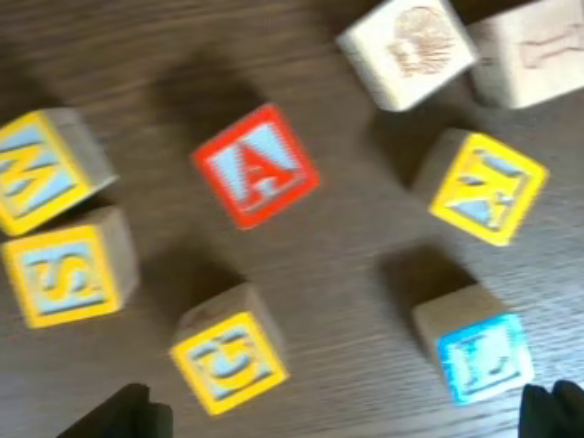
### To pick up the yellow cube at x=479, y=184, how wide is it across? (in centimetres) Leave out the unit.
3.8

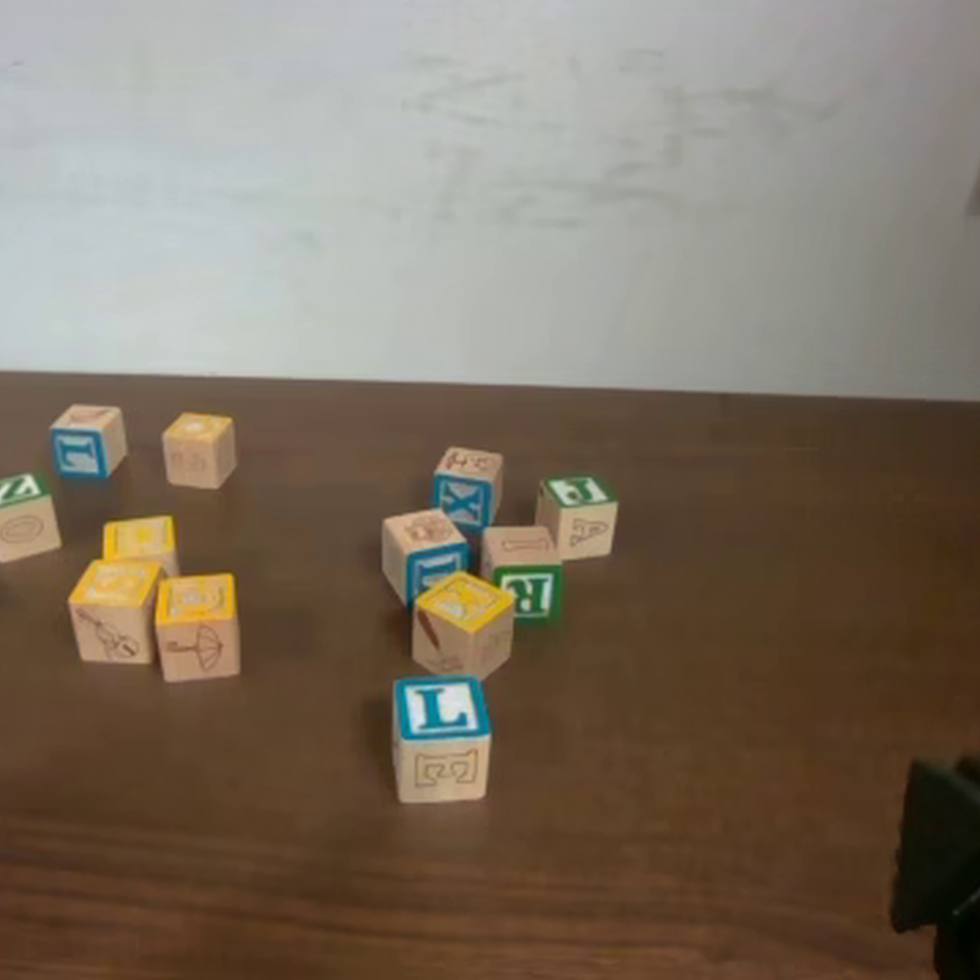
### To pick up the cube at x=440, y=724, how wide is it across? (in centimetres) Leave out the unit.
3.2

